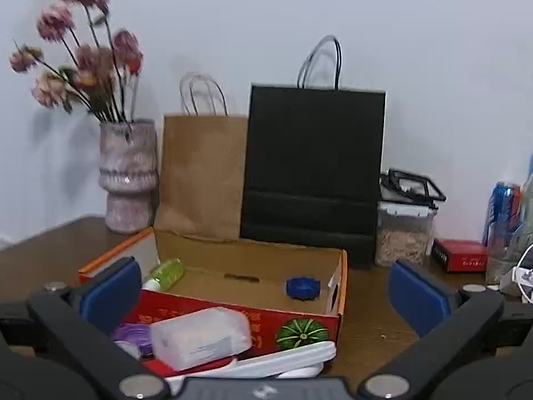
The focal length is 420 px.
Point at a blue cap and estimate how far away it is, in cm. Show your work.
Location: (301, 288)
Endpoints: (285, 288), (321, 288)
Size in pixels = 321 − 285 = 36 px
True size ≈ 5.4 cm
Depth = focal length × true size / size in pixels = 420 × 5.4 / 36 = 63.0 cm
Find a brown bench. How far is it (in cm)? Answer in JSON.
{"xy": [378, 327], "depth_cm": 52.7}
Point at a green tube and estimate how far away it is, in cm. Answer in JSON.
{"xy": [165, 274], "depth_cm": 62.6}
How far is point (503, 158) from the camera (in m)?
0.762
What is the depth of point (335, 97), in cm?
73.1
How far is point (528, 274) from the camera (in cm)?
56.1
